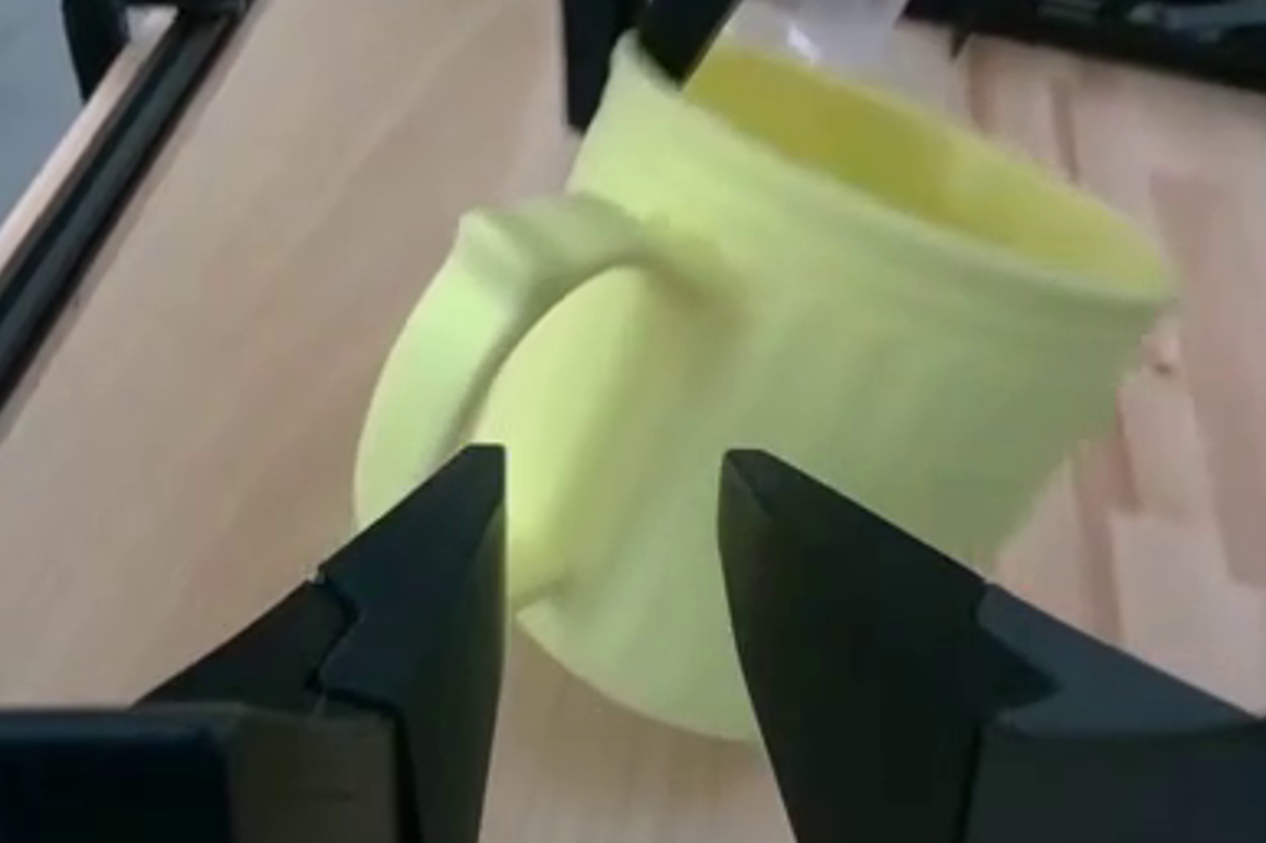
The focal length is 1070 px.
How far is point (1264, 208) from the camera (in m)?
0.518
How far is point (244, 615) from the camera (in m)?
0.195
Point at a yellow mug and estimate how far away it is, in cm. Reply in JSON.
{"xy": [815, 283], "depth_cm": 12.3}
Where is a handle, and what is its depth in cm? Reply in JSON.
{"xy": [536, 247], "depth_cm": 11.3}
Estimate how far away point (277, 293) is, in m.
0.238
